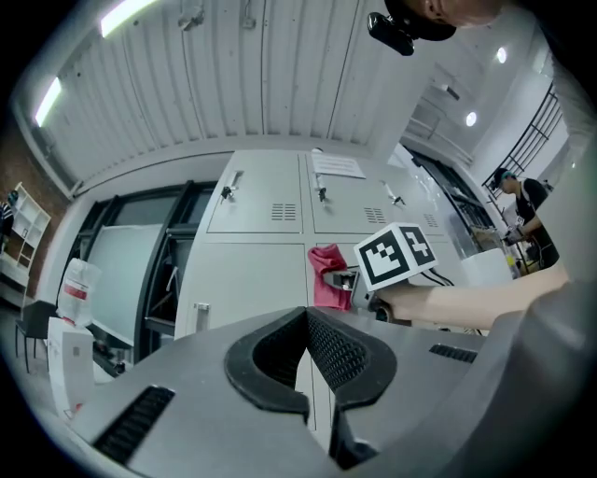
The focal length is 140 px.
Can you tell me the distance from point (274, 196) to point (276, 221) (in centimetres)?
9.9

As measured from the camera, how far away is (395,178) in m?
0.57

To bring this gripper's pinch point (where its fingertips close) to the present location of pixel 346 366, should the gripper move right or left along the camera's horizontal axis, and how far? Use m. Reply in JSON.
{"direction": "right", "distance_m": 0.017}

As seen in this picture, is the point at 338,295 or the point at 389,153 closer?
the point at 338,295

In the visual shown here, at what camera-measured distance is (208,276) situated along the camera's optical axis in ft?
0.92

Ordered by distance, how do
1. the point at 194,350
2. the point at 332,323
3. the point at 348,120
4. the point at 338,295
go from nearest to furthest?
the point at 194,350, the point at 332,323, the point at 338,295, the point at 348,120

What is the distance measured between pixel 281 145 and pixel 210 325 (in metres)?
1.56

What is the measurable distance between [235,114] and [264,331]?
6.017ft

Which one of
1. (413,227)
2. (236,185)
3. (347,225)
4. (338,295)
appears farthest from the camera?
(236,185)

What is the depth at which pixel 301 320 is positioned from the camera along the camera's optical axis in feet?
0.31

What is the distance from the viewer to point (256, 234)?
0.35 meters

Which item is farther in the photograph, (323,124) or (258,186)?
(323,124)

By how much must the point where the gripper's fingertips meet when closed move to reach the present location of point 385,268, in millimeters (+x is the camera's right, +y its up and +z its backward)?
(89, 18, -38)

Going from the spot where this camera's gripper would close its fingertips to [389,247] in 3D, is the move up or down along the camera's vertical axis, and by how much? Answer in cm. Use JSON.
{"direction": "up", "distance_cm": 4.2}

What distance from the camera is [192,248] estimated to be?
12.19 inches

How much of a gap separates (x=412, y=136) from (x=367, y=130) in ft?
10.33

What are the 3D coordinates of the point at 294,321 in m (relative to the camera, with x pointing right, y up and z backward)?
(-0.005, -0.058, -0.089)

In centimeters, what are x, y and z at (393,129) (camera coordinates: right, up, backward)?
(91.3, 109.3, -105.5)

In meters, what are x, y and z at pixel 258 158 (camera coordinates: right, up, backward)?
(-0.181, 0.337, -0.534)

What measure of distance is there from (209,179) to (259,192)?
1561 mm

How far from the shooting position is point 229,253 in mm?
315

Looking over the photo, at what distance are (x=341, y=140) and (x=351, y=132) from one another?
5.79 inches

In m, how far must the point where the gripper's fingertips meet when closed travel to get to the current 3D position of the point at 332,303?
0.17

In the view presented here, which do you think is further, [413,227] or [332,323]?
[413,227]

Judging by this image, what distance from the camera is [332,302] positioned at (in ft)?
0.84

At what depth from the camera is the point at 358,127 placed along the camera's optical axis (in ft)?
4.22

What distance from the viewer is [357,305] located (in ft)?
0.58
